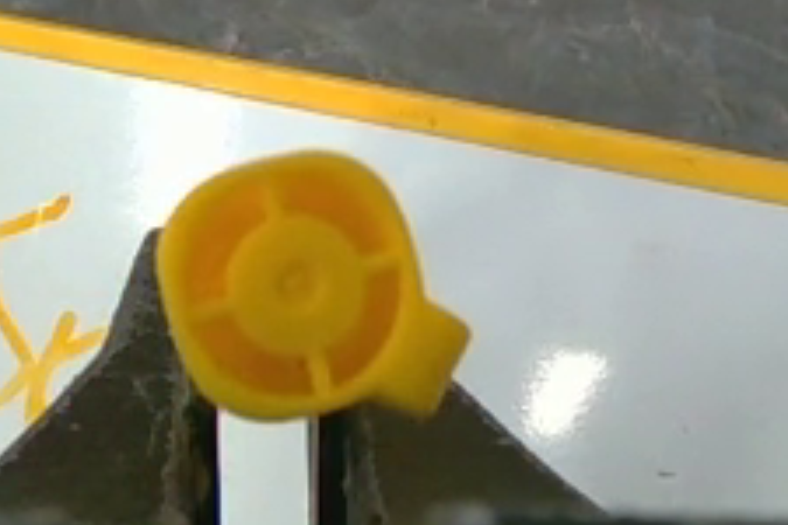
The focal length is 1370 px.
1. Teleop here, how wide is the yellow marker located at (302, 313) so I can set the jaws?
0.7 inches
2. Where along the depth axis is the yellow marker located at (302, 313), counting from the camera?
3.5 inches
